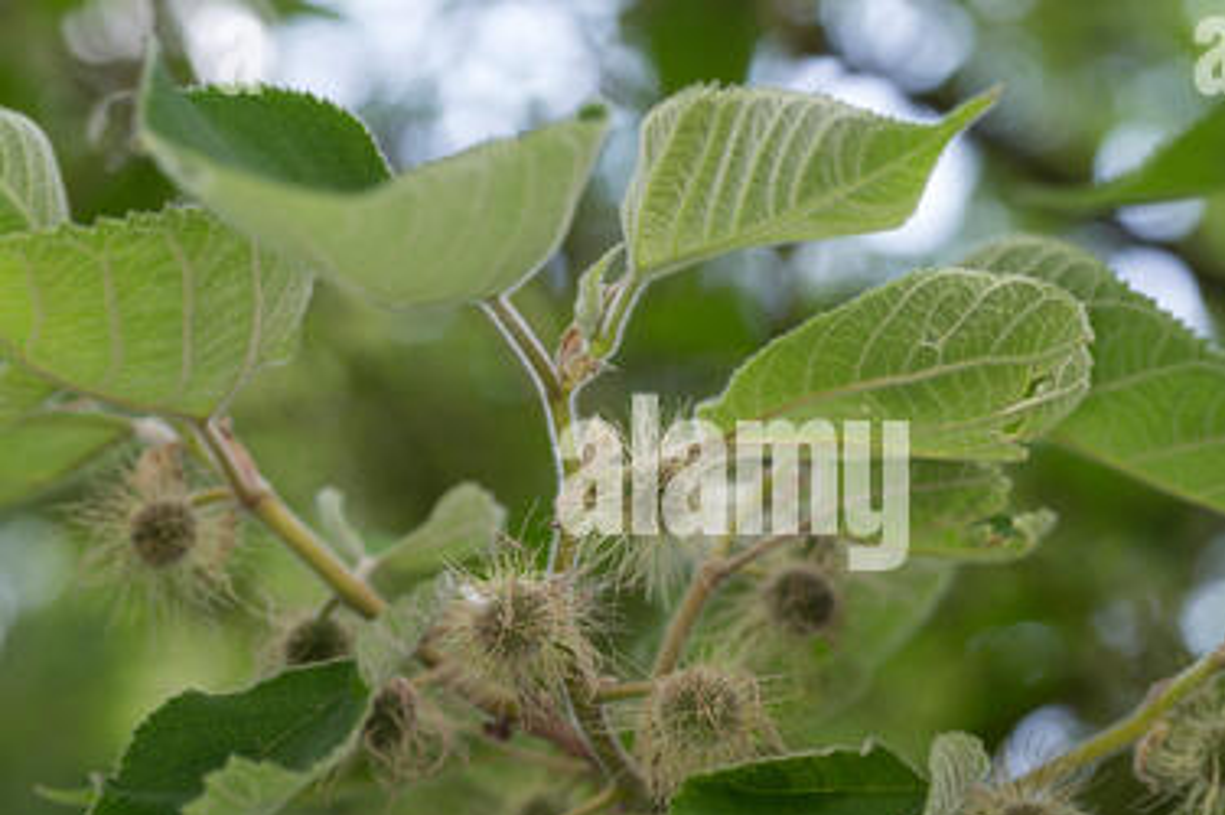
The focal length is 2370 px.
### The green stem @ column 285, row 519 — depth?
I'd say 34.6 centimetres.

### The green leaf @ column 363, row 200 — depth?
I'd say 26.6 centimetres.

### The hairy stem @ column 1167, row 696 — depth?
I'd say 34.0 centimetres.

